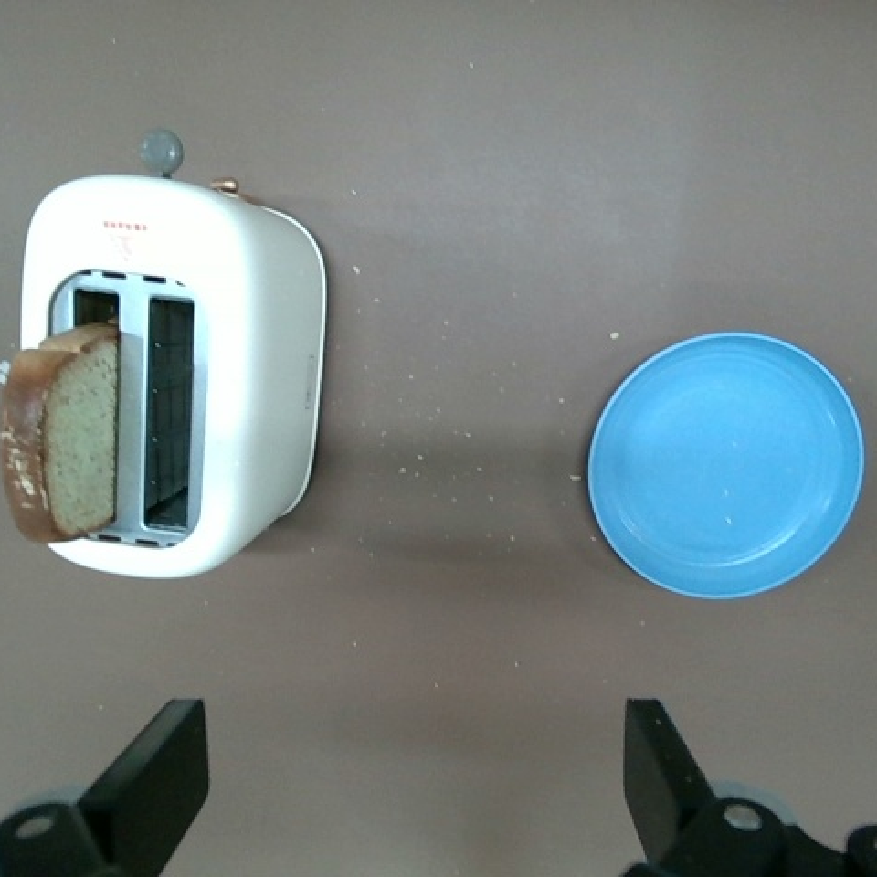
Query: How far is the white toaster near (238, 393) located from the blue plate near (728, 463)? Reply in plain English.
Result: That's roughly 14.0 inches.
Query: More than 4 inches wide: is that true of the blue plate?
Result: Yes
Query: which one is more distant the blue plate or the white toaster
Reply in plain English.
Result: The blue plate is farther.
